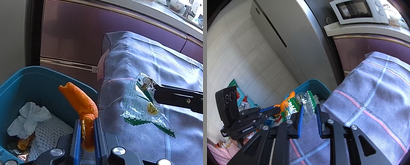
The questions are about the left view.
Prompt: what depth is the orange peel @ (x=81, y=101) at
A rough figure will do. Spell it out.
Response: fourteen centimetres

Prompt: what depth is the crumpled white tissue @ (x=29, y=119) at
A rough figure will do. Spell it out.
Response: thirty centimetres

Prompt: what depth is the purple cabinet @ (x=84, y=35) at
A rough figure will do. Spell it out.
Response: sixty-three centimetres

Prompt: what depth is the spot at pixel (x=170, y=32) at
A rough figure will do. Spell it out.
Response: sixty-five centimetres

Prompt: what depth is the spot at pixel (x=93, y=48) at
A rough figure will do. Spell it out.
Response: sixty-eight centimetres

